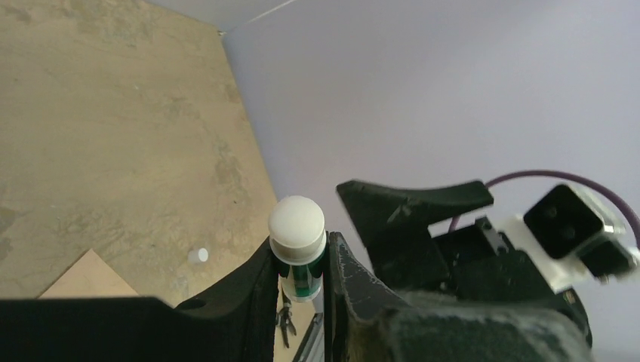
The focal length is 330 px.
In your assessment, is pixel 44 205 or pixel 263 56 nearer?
pixel 44 205

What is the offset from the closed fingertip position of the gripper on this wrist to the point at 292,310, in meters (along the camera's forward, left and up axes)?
(0.563, 0.064, -0.254)

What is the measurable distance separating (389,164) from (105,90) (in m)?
0.529

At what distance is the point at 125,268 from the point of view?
37.5cm

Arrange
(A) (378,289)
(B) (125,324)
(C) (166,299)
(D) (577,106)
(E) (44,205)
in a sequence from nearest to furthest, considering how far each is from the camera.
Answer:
(B) (125,324)
(A) (378,289)
(E) (44,205)
(C) (166,299)
(D) (577,106)

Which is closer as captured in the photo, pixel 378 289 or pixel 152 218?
pixel 378 289

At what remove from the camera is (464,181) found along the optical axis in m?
0.681

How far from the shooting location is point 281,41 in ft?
2.379

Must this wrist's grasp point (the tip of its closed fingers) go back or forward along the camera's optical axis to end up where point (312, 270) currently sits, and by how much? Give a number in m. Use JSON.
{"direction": "back", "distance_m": 0.032}

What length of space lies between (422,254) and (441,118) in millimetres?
497

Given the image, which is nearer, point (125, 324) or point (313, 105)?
point (125, 324)

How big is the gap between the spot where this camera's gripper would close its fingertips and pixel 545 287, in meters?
0.160

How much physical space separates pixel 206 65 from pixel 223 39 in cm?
16.1

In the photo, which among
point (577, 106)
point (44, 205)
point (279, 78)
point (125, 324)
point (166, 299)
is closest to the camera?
point (125, 324)

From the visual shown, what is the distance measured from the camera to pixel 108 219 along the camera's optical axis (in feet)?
1.215

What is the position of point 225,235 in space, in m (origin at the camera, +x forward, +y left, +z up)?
(0.558, 0.172, -0.089)

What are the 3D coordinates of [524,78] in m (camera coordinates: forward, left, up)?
(0.609, -0.379, 0.201)

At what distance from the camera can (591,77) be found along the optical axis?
0.579 metres

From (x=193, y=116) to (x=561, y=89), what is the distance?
67.2 cm

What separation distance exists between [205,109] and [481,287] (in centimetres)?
54.1

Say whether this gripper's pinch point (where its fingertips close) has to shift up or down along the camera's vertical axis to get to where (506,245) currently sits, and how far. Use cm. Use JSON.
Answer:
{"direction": "down", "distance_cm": 2.1}

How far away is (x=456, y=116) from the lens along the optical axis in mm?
658

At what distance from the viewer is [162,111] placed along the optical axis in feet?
1.618

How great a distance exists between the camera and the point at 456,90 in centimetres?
64.8

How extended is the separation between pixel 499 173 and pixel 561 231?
19.13 inches

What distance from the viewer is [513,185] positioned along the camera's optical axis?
0.657 metres

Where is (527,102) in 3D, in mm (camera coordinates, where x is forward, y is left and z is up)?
(617, -390, 157)
